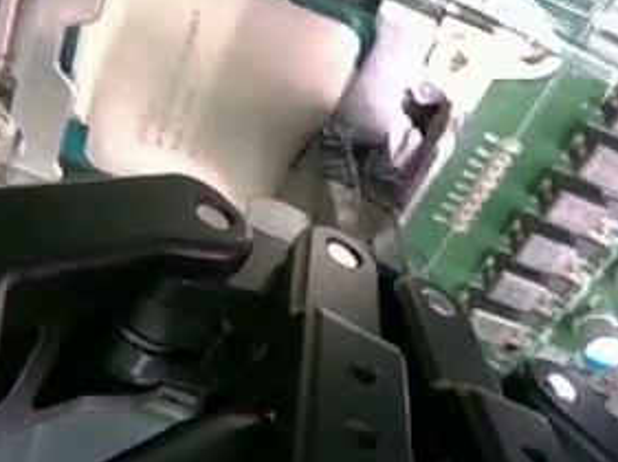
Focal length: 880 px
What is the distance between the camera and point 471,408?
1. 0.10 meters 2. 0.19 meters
1
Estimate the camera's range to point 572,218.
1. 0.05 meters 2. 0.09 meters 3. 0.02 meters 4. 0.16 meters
4
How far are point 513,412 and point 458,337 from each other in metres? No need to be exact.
0.02 meters
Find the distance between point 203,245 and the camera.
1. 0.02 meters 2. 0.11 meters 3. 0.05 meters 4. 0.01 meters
2
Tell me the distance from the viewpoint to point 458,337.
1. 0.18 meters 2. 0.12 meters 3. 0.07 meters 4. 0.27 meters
2
